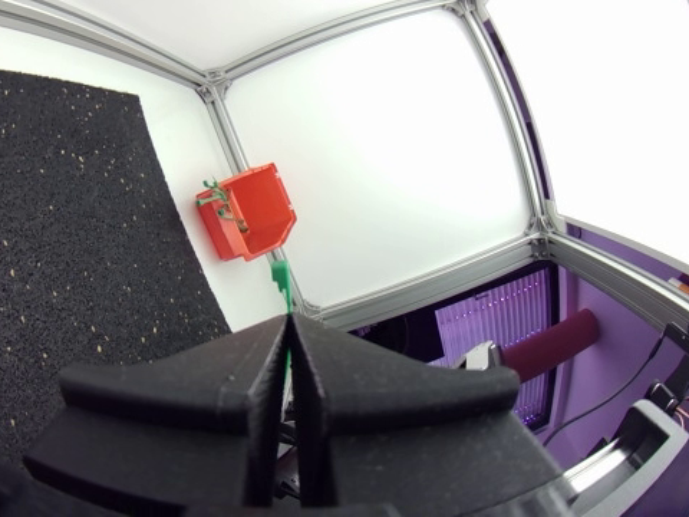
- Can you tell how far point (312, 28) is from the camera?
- 67.3 centimeters
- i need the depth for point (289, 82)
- 74.4 centimeters
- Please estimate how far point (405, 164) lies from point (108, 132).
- 68.1 centimeters
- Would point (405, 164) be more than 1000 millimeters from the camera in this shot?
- No
